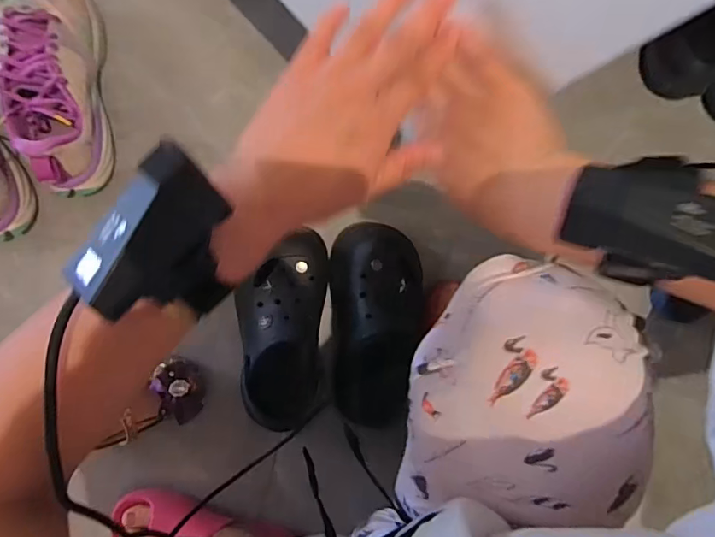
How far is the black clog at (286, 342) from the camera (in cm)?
59.2
